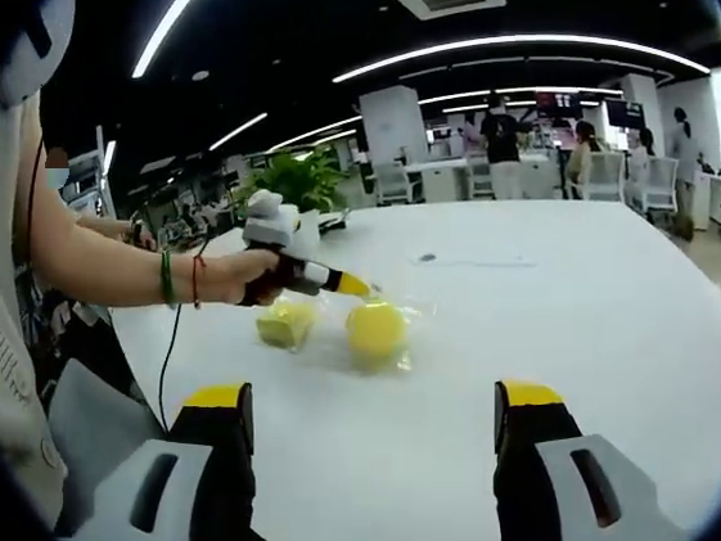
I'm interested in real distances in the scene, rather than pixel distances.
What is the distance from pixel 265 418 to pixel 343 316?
0.231m

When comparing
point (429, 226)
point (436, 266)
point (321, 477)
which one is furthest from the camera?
point (429, 226)

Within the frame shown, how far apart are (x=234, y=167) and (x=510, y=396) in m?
6.251

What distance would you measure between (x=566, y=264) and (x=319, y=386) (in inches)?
19.88

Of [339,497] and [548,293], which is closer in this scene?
[339,497]

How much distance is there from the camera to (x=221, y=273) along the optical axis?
29.9 cm

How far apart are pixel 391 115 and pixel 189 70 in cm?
423.9

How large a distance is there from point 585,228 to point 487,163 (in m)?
2.479

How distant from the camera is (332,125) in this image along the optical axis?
17.241 ft

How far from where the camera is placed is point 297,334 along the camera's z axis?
424 millimetres

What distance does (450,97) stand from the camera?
193.82 inches

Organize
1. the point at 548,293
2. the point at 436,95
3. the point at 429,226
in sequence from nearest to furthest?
the point at 548,293
the point at 429,226
the point at 436,95

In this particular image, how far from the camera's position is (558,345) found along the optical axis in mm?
272

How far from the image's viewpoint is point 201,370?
0.396m

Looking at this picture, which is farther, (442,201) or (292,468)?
(442,201)

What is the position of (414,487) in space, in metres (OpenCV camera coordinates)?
(0.044, 0.190, 0.178)

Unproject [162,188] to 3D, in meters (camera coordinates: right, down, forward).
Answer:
(-4.407, -1.787, 4.642)

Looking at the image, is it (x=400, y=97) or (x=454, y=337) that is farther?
(x=400, y=97)

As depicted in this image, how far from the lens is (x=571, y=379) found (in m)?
0.218

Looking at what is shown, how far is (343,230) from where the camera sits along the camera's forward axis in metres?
1.036

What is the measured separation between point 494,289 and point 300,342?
34.1cm

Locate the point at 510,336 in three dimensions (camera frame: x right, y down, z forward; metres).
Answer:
(0.202, 0.090, 0.320)

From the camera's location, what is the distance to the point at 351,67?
3.510 metres
